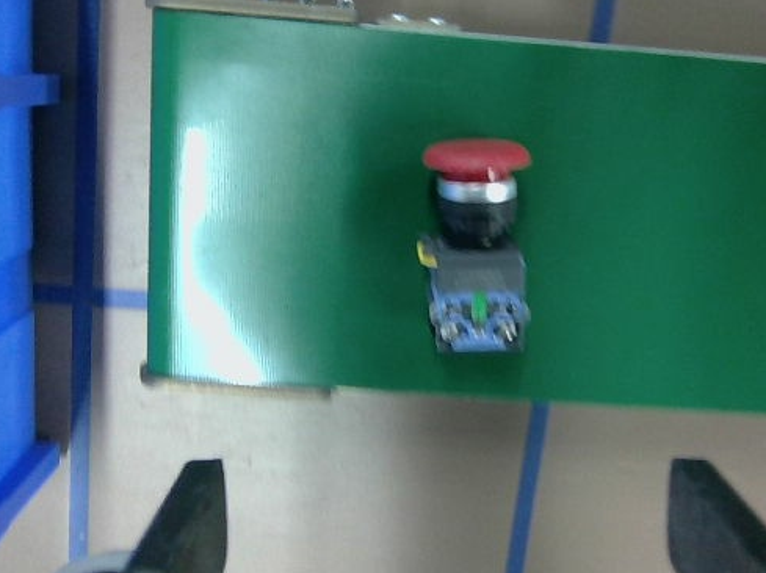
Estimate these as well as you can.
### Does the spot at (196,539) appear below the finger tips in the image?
yes

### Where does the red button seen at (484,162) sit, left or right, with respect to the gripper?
right

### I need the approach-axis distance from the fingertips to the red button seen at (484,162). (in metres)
around 0.127 m

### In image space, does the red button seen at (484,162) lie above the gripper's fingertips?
yes

